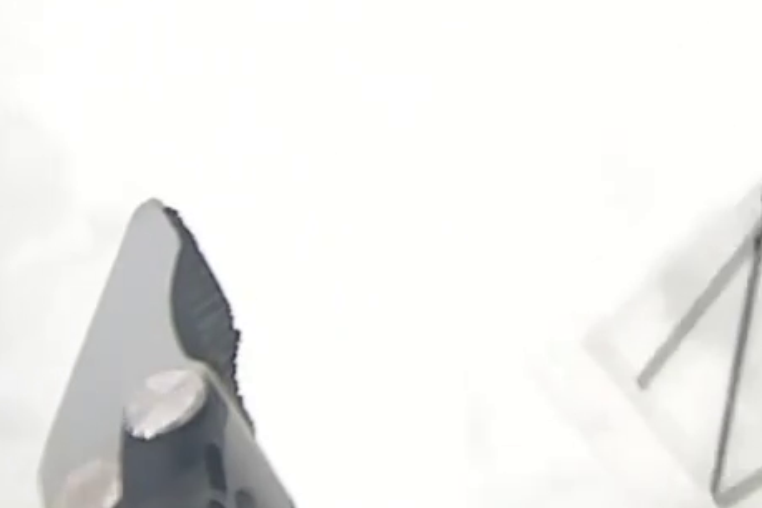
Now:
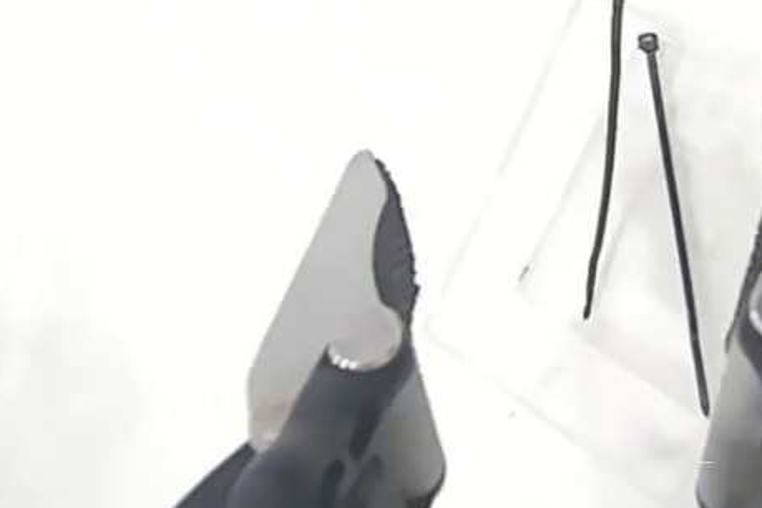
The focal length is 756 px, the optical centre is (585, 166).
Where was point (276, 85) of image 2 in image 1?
[424, 92]
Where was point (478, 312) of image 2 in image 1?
[545, 346]
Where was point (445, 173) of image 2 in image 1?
[556, 226]
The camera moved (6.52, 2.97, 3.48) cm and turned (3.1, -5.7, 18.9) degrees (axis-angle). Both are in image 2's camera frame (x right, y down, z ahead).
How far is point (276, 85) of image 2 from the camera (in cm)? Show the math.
In image 1: (424, 92)
Lens distortion: small
Without the rotation = (424, 92) rotated by (-3.1, 5.7, -18.9) degrees = (492, 176)
Parallax in x = 492 - 276 = 216 px
Pixels from centre = 492 - 585 = -93 px
Depth = (focal length * move right - pixels from centre * move ahead) / parallax = (756 * 6.52 - (-93) * 3.48) / 216 = (4929.12 - (-323.64)) / 216 = 5252.76 / 216 = 24.3 cm
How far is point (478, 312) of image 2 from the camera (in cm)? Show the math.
In image 1: (545, 346)
Lens distortion: small
Without the rotation = (545, 346) rotated by (-3.1, 5.7, -18.9) degrees = (687, 381)
Parallax in x = 687 - 478 = 209 px
Pixels from centre = 687 - 585 = 102 px
Depth = (focal length * move right - pixels from centre * move ahead) / parallax = (756 * 6.52 - 102 * 3.48) / 209 = (4929.12 - 354.96) / 209 = 4574.16 / 209 = 21.9 cm
